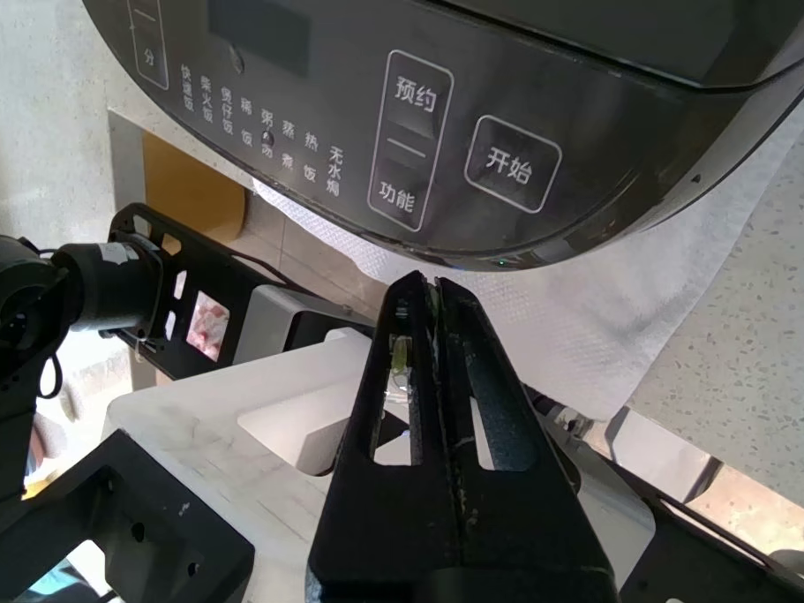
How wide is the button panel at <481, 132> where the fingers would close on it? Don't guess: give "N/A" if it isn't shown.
2.2 cm
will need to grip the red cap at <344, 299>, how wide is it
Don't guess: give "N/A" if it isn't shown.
N/A
